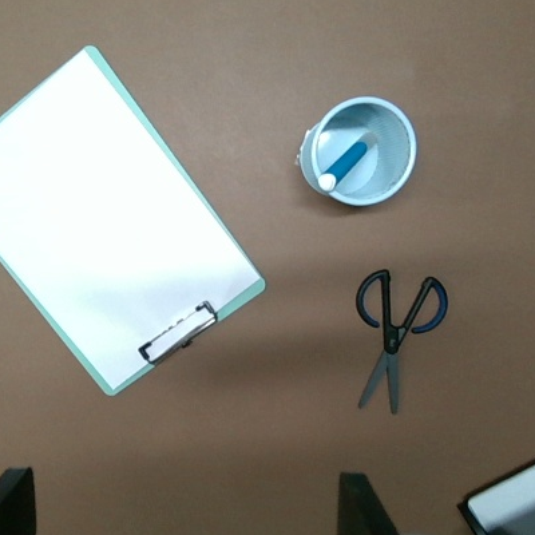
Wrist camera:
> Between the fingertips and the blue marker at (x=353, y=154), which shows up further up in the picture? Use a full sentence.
The blue marker at (x=353, y=154) is further up in the picture.
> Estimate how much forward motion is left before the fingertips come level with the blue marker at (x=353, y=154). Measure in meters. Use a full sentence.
Measured along the approach axis, the fingertips are short of the blue marker at (x=353, y=154) by 0.343 meters.
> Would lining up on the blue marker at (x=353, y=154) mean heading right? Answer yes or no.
Yes.
